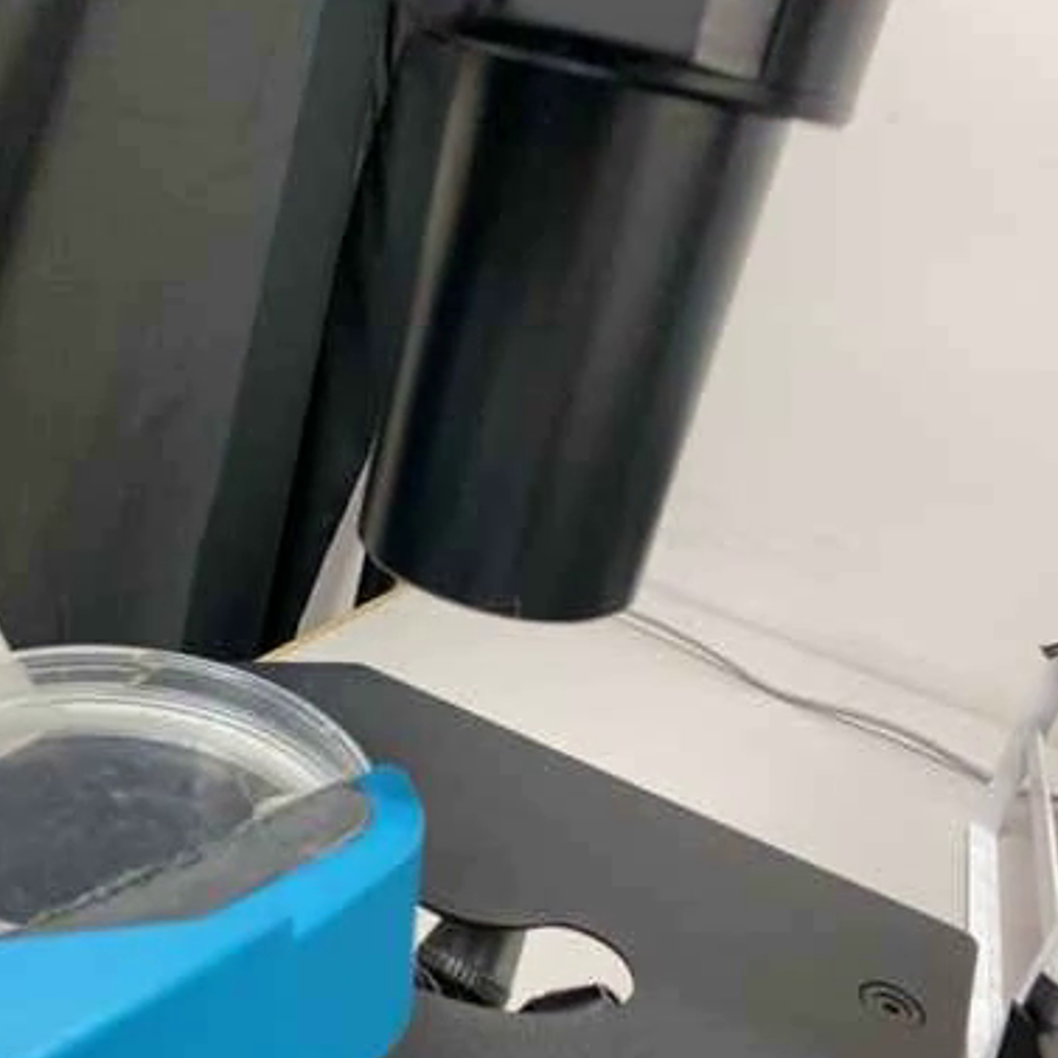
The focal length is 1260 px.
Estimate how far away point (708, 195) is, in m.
0.169
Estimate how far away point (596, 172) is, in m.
0.166
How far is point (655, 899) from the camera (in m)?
0.267
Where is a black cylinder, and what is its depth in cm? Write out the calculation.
Position in the image: (576, 234)
Edge pixels: (464, 601), (597, 73)
Size in the image = sqrt((597 - 464)^2 + (601 - 73)^2) = 544 px
Real size: about 7.4 cm
Distance = focal length * real size / size in the image = 1260 * 7.4 / 544 = 17.1 cm
